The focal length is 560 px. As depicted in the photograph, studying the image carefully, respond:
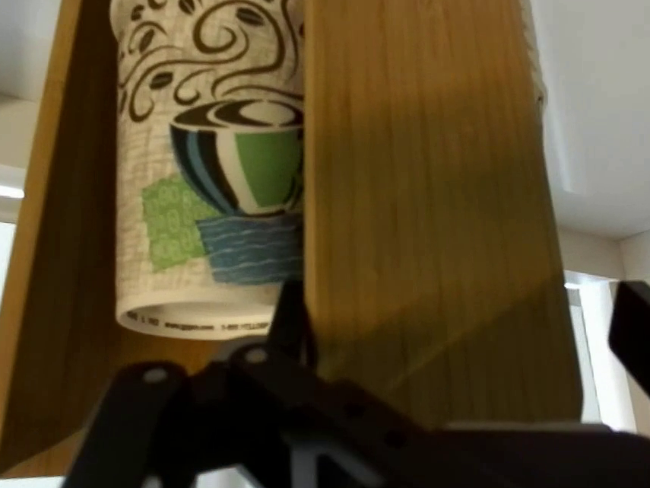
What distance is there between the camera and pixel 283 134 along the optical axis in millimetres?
168

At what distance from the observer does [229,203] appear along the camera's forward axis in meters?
0.162

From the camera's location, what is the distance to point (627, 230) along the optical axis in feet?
3.972

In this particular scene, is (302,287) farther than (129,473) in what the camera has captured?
Yes

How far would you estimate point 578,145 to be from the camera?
0.875 meters

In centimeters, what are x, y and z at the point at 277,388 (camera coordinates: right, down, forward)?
(-0.9, 2.7, 10.4)

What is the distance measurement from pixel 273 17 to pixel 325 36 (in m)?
0.018

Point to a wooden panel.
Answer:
[428, 154]

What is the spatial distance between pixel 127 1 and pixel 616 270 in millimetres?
1284

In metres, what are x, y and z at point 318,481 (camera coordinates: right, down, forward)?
(-0.001, 0.043, 0.101)

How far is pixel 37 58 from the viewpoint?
0.700 meters

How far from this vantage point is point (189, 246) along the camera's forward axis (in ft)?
0.529

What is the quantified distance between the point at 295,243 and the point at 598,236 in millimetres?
1238

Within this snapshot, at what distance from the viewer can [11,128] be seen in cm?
77.2

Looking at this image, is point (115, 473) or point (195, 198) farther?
point (195, 198)

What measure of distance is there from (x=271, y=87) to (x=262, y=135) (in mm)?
16

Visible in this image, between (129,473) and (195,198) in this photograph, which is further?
(195,198)

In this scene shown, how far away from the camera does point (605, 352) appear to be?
46.97 inches
